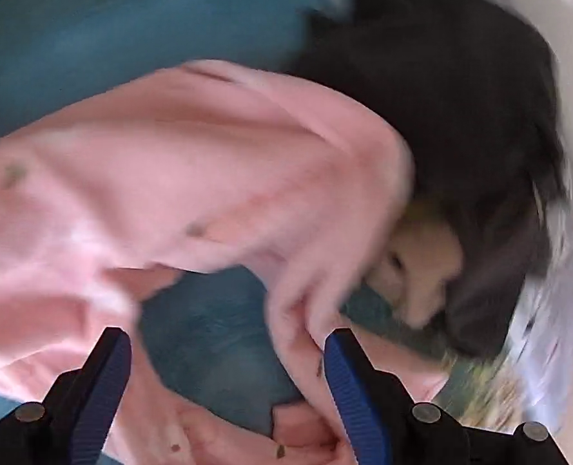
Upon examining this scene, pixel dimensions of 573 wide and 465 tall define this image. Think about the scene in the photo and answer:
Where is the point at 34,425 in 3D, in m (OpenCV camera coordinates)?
(-0.051, 0.042, 0.063)

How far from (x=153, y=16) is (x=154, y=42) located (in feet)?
0.10

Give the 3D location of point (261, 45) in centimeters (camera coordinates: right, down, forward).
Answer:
(-2.2, -20.7, 40.3)

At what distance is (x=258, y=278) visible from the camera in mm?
376

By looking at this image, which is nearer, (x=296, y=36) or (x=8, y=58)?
(x=8, y=58)

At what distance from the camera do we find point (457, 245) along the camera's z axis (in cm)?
37.4

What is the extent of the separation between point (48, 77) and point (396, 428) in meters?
0.34

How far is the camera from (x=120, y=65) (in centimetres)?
30.7

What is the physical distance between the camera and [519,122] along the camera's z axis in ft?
1.15

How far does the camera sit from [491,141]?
346 mm

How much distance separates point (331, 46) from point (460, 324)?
345mm

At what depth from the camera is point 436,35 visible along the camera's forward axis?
380mm

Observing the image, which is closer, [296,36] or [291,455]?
[291,455]

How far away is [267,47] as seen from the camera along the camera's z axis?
40.8 cm

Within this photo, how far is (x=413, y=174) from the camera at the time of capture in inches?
13.59

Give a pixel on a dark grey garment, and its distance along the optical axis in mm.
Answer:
(461, 112), 338 mm

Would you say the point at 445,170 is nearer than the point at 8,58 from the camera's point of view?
No

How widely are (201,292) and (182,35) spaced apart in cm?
25.1

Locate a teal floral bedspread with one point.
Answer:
(87, 35)
